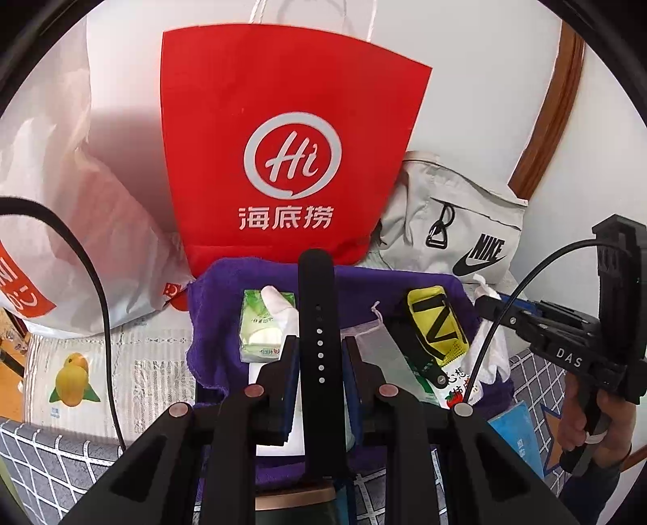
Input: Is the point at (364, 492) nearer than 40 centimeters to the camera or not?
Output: Yep
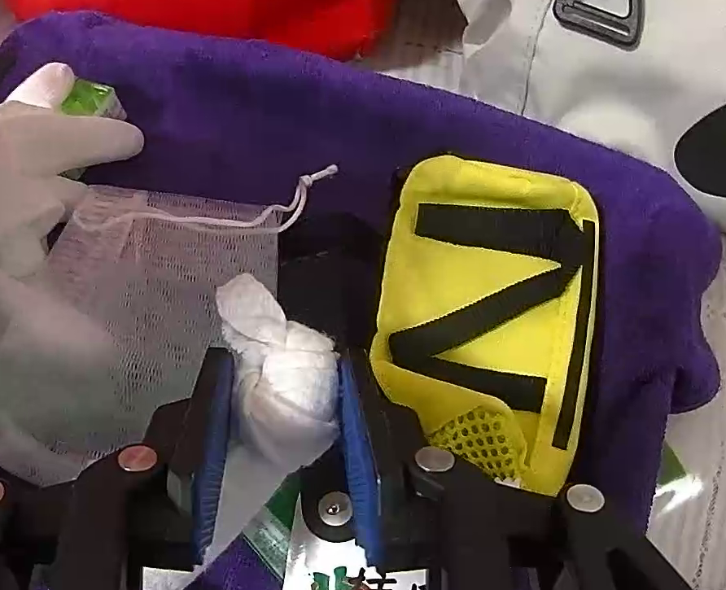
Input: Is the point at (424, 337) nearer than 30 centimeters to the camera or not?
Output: Yep
